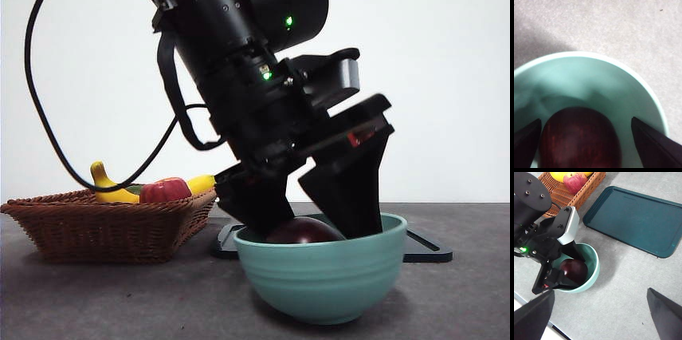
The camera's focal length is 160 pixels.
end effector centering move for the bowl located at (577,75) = Left 1 cm and up 3 cm.
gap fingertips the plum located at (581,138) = 3 cm.
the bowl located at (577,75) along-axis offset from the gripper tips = 2 cm.
